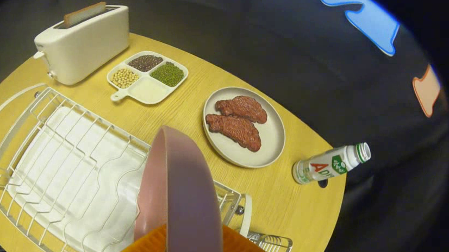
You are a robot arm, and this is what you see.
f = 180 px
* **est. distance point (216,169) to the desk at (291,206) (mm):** 197
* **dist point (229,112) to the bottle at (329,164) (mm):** 238
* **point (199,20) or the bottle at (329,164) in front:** bottle at (329,164)
